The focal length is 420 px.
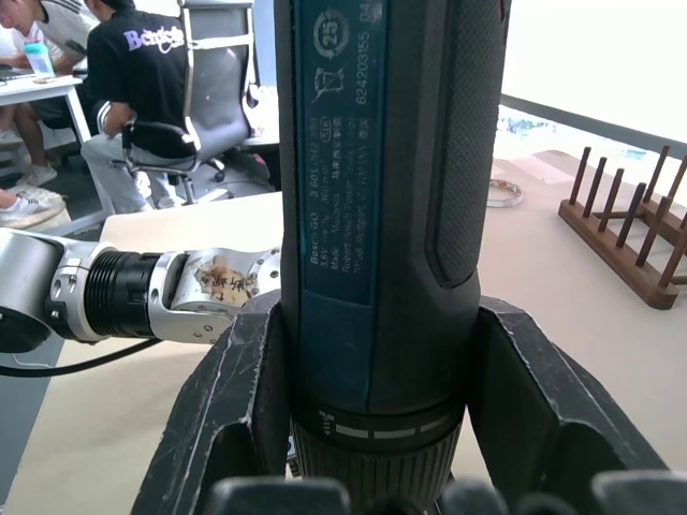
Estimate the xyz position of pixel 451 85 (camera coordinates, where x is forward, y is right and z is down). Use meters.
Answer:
(0.060, 0.015, -0.024)

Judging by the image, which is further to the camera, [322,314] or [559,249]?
[559,249]

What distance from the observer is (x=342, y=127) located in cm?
6.2

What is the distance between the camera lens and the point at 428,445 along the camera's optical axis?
0.08 m

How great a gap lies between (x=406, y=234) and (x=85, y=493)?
305 millimetres

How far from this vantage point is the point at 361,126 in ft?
0.20

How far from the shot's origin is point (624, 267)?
1.482ft

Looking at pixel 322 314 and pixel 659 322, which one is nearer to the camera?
pixel 322 314

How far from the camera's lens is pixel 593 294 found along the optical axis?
43.6 cm

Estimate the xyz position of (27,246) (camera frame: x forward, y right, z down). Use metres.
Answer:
(0.284, -0.217, -0.005)

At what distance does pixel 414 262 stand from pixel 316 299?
0.71 inches

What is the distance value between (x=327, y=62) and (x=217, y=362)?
1.91 inches

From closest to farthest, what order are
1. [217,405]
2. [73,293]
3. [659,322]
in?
[217,405] < [73,293] < [659,322]

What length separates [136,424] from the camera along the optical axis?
30.7cm

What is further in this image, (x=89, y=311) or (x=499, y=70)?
(x=89, y=311)

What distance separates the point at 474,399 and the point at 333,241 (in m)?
0.04

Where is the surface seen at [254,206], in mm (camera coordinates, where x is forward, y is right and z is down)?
(624, -135, -70)

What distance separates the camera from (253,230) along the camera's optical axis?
562 mm

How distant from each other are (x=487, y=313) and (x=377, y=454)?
33mm

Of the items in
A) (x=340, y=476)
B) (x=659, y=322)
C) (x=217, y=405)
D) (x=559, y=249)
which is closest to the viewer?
(x=217, y=405)

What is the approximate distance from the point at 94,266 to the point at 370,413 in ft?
0.92

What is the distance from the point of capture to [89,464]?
0.916 ft

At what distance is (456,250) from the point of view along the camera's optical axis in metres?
0.07
